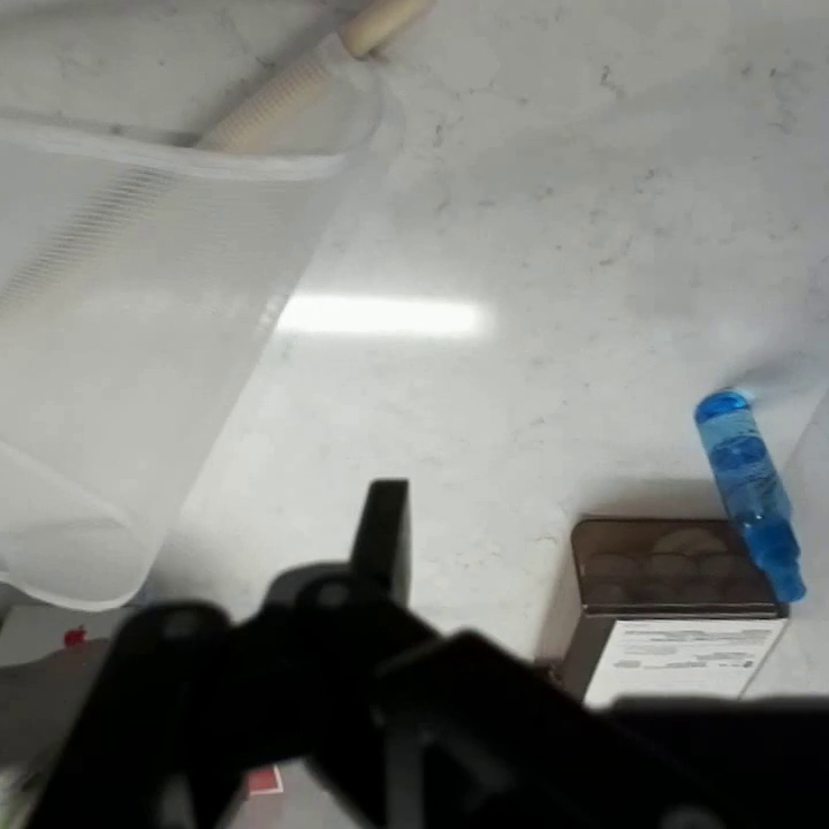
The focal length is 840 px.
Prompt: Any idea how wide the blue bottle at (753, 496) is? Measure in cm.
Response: 3.1 cm

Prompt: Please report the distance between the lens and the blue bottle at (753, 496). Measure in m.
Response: 0.429 m

